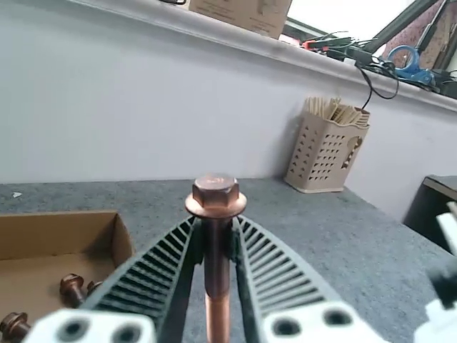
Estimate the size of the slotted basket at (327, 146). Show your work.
True span ≈ 15.7 cm
Edge pixels: (314, 192), (335, 123)
Span in the image = √((335 - 314)² + (192 - 123)²) = 72 px
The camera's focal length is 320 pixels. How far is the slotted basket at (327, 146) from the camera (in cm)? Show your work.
Distance from the camera = focal length · true span / span in the image = 320 · 15.7 / 72 = 69.8 cm
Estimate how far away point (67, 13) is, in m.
0.386
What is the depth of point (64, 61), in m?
0.407
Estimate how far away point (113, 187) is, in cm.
49.4
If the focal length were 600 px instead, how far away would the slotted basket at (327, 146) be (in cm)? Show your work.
Distance from the camera = focal length · true span / span in the image = 600 · 15.7 / 72 = 130.8 cm
